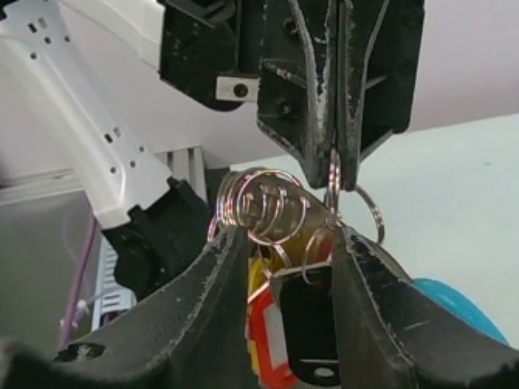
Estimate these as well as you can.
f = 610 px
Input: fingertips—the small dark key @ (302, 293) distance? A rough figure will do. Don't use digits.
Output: three centimetres
